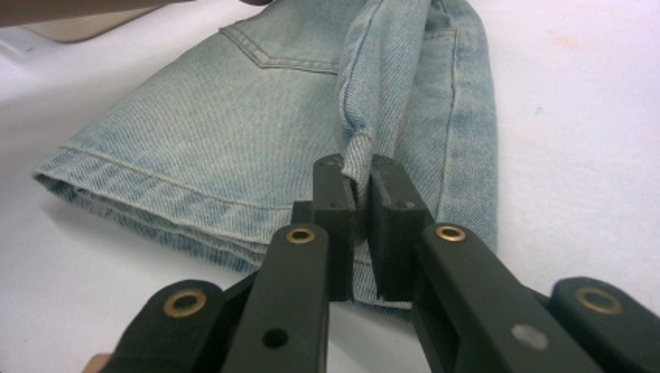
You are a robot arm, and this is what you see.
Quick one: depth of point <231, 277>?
0.14 m
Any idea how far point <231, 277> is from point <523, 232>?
0.13 m
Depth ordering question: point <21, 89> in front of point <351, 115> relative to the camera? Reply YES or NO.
NO
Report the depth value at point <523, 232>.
0.15 m
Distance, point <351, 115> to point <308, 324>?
0.08 m
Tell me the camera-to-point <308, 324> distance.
0.05 m
